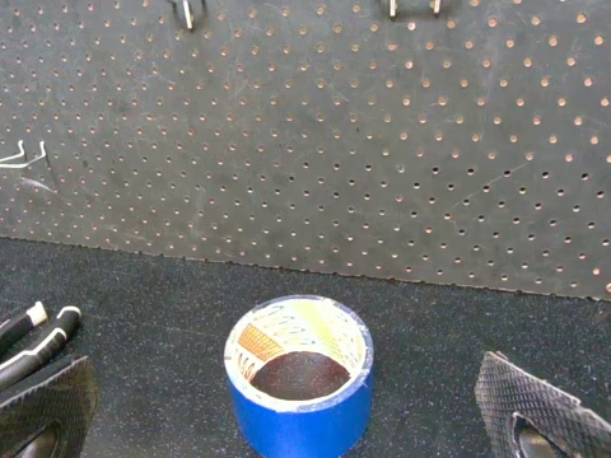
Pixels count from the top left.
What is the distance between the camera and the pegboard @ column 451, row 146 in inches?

Around 12.5 inches.

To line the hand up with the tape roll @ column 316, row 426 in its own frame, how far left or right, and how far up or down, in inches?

Move 0.5 inches right and 4.7 inches down.

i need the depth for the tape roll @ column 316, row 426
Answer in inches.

8.6 inches.

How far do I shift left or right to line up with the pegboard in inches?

It's 4.7 inches right.

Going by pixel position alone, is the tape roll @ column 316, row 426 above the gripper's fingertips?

No.

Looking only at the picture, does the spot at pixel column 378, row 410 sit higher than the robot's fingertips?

No.

